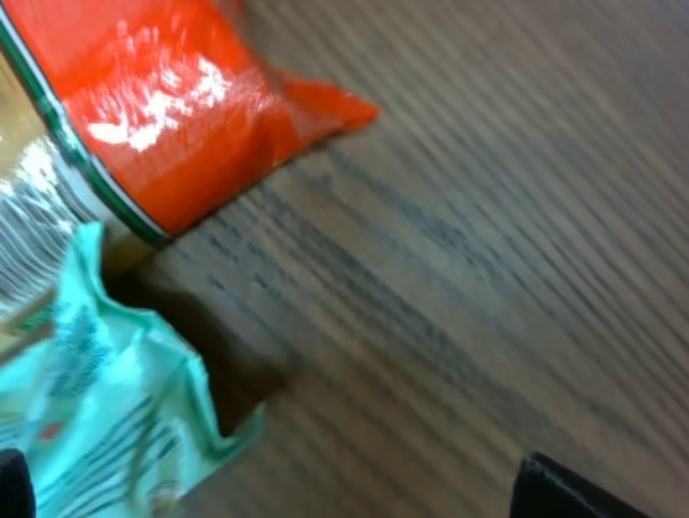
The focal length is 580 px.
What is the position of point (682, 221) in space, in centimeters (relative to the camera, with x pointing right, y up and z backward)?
(9.4, 1.0, -17.6)

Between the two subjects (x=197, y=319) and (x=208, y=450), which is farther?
(x=197, y=319)

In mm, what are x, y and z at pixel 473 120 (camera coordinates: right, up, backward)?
(36, 39, -173)

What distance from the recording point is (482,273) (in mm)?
174

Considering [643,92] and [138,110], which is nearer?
[138,110]

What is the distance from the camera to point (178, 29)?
0.440 ft

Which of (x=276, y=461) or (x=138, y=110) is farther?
(x=276, y=461)

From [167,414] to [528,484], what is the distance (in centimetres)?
8.4

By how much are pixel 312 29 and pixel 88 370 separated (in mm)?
114

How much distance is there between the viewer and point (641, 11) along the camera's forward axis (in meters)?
0.175

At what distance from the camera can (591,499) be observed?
3.10 inches

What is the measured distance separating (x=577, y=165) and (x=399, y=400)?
3.30 inches

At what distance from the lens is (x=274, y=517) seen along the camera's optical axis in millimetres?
171

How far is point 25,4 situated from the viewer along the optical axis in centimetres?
13.3

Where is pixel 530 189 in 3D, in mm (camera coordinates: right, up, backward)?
(52, 20, -174)

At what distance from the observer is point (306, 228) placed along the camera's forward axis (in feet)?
0.562

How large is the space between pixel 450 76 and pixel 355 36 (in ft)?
0.097

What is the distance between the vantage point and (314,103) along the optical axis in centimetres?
15.2

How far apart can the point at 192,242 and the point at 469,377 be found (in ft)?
0.296

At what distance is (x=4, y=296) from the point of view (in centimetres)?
14.1

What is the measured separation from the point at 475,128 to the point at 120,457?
13.2 cm
